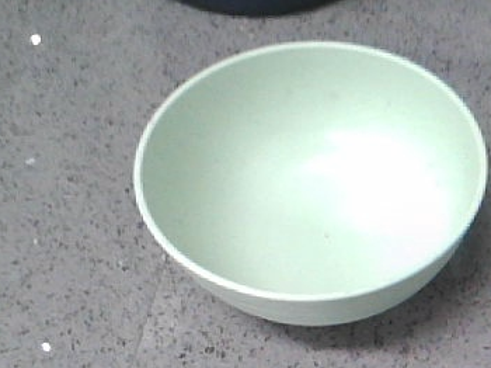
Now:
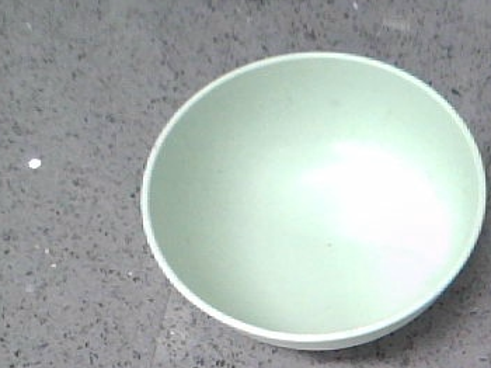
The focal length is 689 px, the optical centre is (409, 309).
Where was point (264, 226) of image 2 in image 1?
[260, 218]
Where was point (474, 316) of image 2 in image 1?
[477, 306]
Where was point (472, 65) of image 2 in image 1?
[470, 76]
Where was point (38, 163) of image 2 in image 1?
[33, 161]
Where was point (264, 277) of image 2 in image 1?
[258, 266]
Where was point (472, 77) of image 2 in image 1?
[470, 87]
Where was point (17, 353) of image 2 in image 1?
out of view
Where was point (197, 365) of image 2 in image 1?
[184, 352]
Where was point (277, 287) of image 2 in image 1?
[271, 276]
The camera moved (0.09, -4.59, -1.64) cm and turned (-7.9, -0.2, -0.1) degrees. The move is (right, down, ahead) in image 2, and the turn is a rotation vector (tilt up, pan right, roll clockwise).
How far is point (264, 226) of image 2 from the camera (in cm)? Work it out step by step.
In image 1: (260, 218)
Lens distortion: small
Corrected for the turn = (260, 218) rotated by (7.9, 0.2, 0.1) degrees = (259, 119)
Disparity in y = 119 - 226 = -107 px
Pixels from centre = 119 - 309 = -190 px
Depth = (focal length * move down - pixels from centre * move ahead) / disparity = (689 * (-4.59) - (-190) * (-1.64)) / (-107) = (-3162.51 - 311.6) / (-107) = -3474.11 / (-107) = 32.5 cm
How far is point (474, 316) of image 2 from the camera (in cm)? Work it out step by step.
In image 1: (477, 306)
Lens distortion: small
Corrected for the turn = (477, 306) rotated by (7.9, 0.2, 0.1) degrees = (480, 210)
Disparity in y = 210 - 316 = -106 px
Pixels from centre = 210 - 309 = -99 px
Depth = (focal length * move down - pixels from centre * move ahead) / disparity = (689 * (-4.59) - (-99) * (-1.64)) / (-106) = (-3162.51 - 162.36) / (-106) = -3324.87 / (-106) = 31.4 cm
